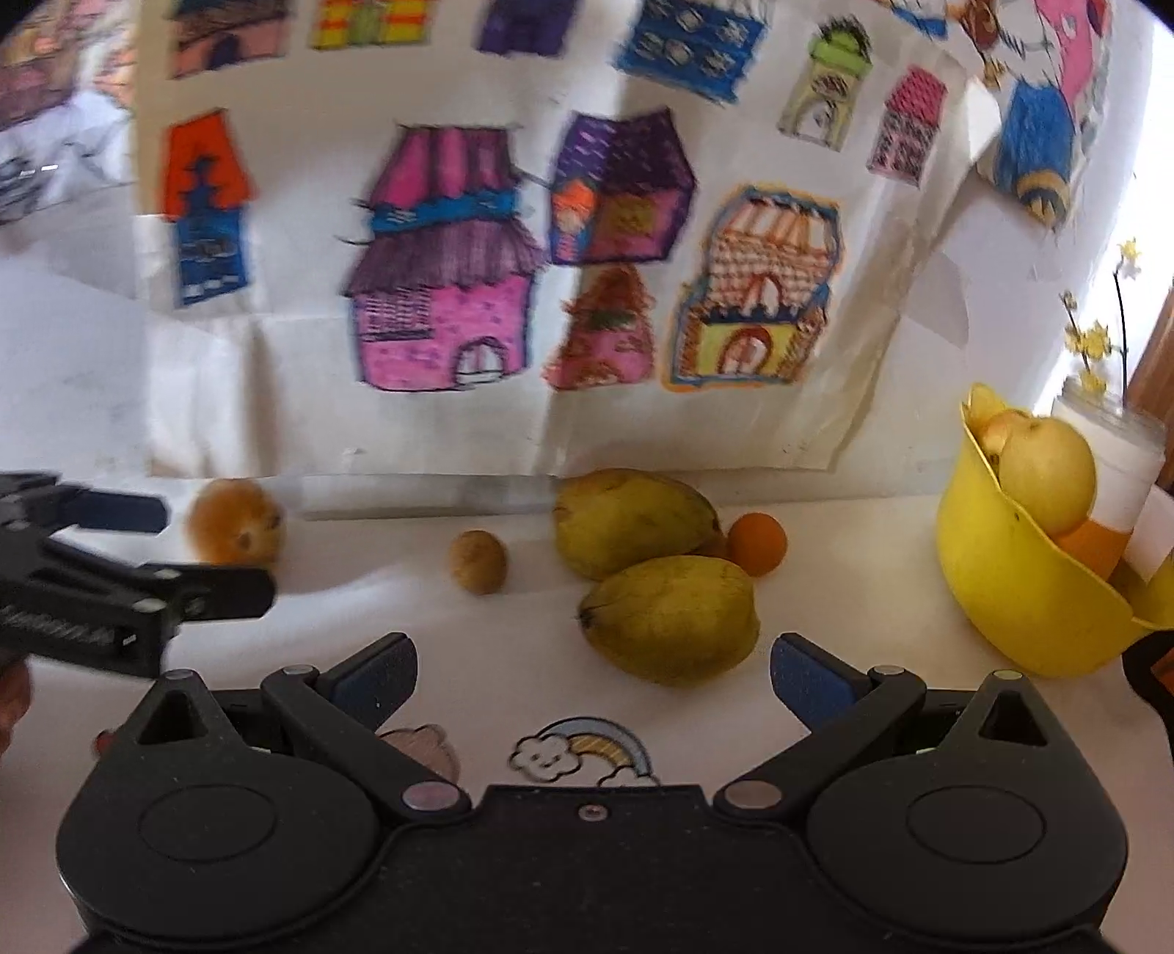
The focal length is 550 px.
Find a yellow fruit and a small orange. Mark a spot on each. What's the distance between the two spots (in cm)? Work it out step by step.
Yellow fruit: pixel (674, 621), depth ≈ 19.6 cm
Small orange: pixel (756, 541), depth ≈ 27.4 cm
Gap in the image plane ≈ 5.9 cm
Depth gap = 27.4 − 19.6 = 7.8 cm
Total distance = √(gap in the image plane² + depth gap²) = √(5.9² + 7.8²) = 9.8 cm
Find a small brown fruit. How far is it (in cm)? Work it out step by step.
Pixel: (478, 561)
Opposite edges: (478, 530), (478, 594)
Size in the image = 594 − 530 = 64 px
True size ≈ 2.8 cm
Distance from the camera = focal length × true size / size in the image = 550 × 2.8 / 64 = 24.1 cm
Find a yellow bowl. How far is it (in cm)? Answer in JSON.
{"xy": [1025, 594], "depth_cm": 21.8}
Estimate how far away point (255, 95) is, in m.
0.122
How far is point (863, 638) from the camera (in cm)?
25.9
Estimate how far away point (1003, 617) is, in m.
0.238
